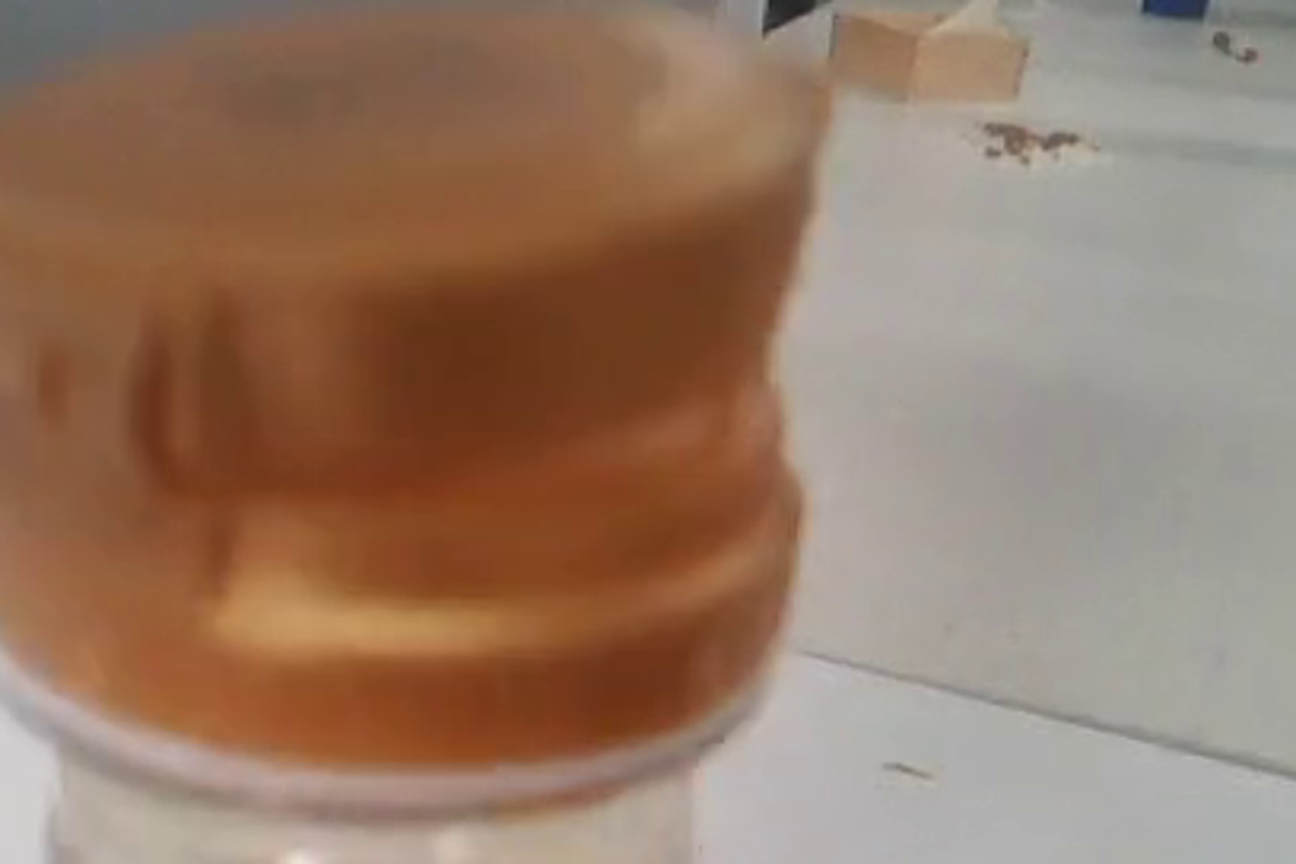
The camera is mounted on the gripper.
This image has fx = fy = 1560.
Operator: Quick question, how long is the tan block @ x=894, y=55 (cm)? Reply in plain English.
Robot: In the real world, the longest dimension of the tan block @ x=894, y=55 is about 15.8 centimeters.
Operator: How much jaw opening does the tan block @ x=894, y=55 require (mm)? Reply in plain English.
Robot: The real width of the tan block @ x=894, y=55 is roughly 69 millimeters.
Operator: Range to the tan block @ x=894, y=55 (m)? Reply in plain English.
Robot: From the lens, the tan block @ x=894, y=55 is about 1.322 meters away.
